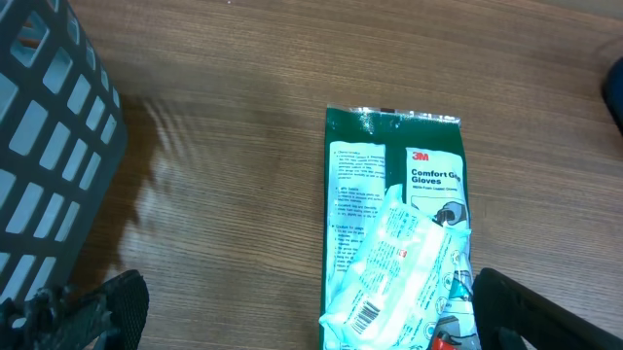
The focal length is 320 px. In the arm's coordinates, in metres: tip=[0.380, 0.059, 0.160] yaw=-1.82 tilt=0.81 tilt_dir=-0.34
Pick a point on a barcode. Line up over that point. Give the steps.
Barcode: at (368, 312)
Spot straight below the gripper: (290, 289)
Gap right in the image: about 0.055 m
Gap up in the image: about -0.016 m
Image right, in the arm's axes = (cos(yaw), sin(yaw)) = (cos(-1.82), sin(-1.82)) = (-0.247, -0.969)
Image up, in the arm's axes = (-sin(yaw), cos(yaw)) = (0.969, -0.247)
Move = gap right * image right + gap up * image up = 0.055 * (-0.247, -0.969) + (-0.016) * (0.969, -0.247) = (-0.029, -0.049) m
Goal = tip + move = (0.380, 0.059) + (-0.029, -0.049) = (0.351, 0.010) m
Distance to move = sqrt((-0.029)^2 + (-0.049)^2) = 0.057 m
Lined up already (within 0.02 m)? 0.057 >= 0.02, so no
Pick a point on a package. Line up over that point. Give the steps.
Package: at (387, 302)
Spot straight below the gripper: (290, 289)
Gap right in the image: about 0.068 m
Gap up in the image: about -0.008 m
Image right, in the arm's axes = (cos(yaw), sin(yaw)) = (cos(-1.82), sin(-1.82)) = (-0.247, -0.969)
Image up, in the arm's axes = (-sin(yaw), cos(yaw)) = (0.969, -0.247)
Move = gap right * image right + gap up * image up = 0.068 * (-0.247, -0.969) + (-0.008) * (0.969, -0.247) = (-0.025, -0.064) m
Goal = tip + move = (0.380, 0.059) + (-0.025, -0.064) = (0.355, -0.005) m
Distance to move = sqrt((-0.025)^2 + (-0.064)^2) = 0.069 m
Lined up already (within 0.02 m)? 0.069 >= 0.02, so no
